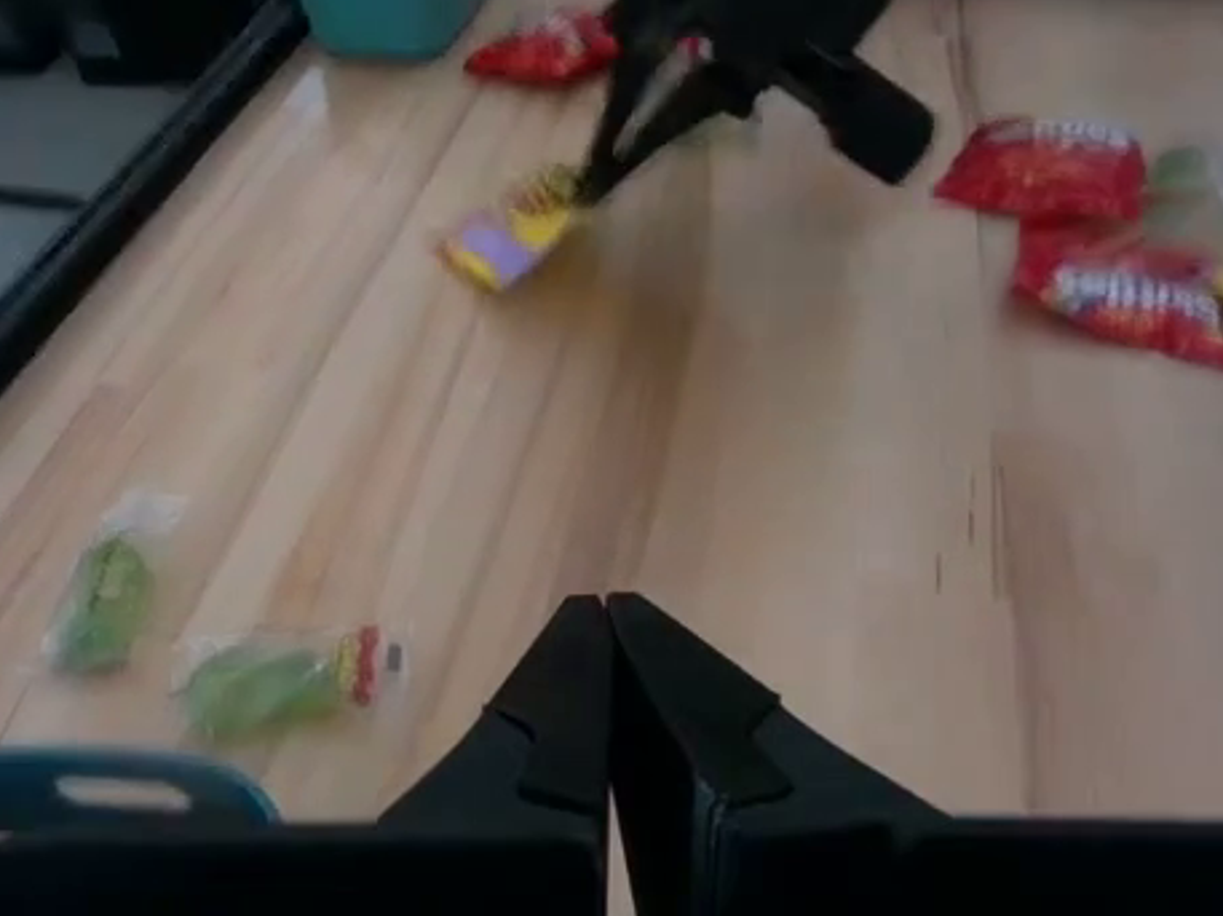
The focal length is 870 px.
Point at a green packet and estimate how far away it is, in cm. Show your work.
Pixel: (111, 585)
Endpoints: (72, 569), (151, 595)
Size in pixels = √((151 - 72)² + (595 - 569)²) = 83 px
Actual size ≈ 2.6 cm
Depth = focal length × actual size / size in pixels = 870 × 2.6 / 83 = 27.3 cm
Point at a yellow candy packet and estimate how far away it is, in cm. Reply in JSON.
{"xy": [501, 239], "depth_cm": 39.0}
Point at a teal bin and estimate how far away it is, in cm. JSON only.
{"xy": [402, 38], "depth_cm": 49.7}
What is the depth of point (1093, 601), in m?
0.264
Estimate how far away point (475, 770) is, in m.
0.064
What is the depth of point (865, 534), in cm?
28.5
